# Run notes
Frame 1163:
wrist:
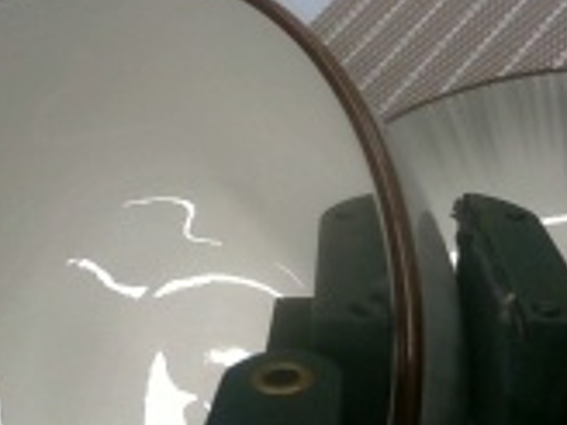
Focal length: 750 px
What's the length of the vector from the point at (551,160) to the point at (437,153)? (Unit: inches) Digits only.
1.2
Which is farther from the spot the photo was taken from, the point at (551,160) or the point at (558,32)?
point at (558,32)
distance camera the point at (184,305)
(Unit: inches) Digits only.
6.0
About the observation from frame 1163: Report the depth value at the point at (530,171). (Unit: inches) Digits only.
8.1
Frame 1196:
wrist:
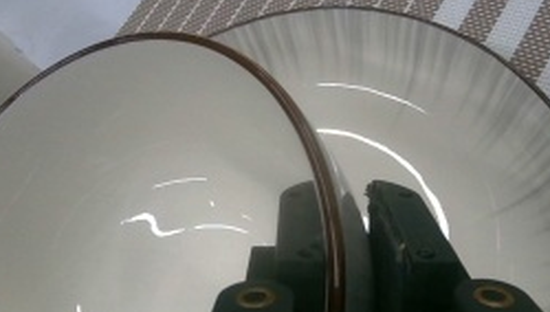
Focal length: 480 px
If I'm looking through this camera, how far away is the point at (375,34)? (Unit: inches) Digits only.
6.2
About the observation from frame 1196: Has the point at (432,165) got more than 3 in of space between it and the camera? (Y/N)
Y.
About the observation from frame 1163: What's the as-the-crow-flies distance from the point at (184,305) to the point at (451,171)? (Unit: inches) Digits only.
3.7
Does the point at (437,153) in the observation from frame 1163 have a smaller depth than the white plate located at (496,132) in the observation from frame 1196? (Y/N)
N.
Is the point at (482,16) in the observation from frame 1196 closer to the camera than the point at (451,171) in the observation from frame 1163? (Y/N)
Y.
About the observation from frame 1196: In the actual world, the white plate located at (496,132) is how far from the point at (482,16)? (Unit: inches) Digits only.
2.4
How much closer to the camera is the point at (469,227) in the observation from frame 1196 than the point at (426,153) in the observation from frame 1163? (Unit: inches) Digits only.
2.7
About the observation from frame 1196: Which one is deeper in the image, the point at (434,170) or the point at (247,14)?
point at (247,14)
